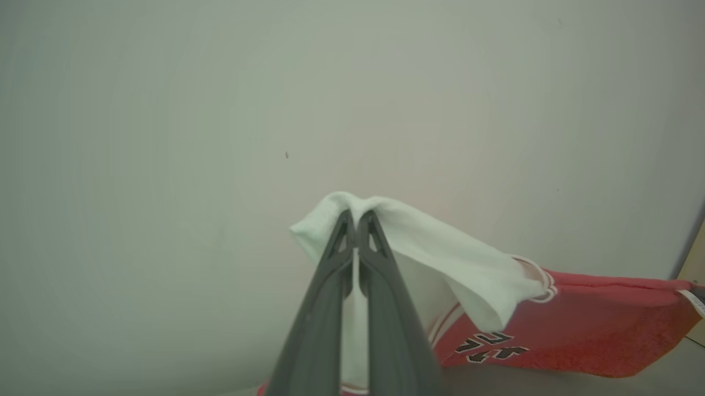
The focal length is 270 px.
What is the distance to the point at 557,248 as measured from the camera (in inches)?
24.46

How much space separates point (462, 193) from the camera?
0.48m

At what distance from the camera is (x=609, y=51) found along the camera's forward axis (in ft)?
1.66

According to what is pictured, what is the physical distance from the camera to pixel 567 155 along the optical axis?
0.55m

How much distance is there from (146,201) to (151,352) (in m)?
0.22

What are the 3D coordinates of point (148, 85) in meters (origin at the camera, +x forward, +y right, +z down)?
(0.293, -0.230, -0.140)

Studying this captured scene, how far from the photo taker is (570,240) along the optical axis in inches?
24.80

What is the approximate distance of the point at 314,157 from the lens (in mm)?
376

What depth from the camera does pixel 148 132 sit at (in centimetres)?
30.4

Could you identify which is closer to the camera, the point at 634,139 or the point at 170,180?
the point at 170,180

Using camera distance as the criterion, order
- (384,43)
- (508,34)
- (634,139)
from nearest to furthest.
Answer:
(384,43) < (508,34) < (634,139)

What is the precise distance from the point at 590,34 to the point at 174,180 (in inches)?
29.54

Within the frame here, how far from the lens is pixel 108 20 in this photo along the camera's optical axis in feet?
0.87

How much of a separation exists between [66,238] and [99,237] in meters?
0.04

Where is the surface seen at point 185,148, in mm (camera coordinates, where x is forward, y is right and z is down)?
(321, -202, -74)

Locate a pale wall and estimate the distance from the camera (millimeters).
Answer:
(220,109), 323 millimeters

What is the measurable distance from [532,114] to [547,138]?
0.232 ft

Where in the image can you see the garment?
(595, 325)

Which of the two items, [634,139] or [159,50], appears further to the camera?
[634,139]
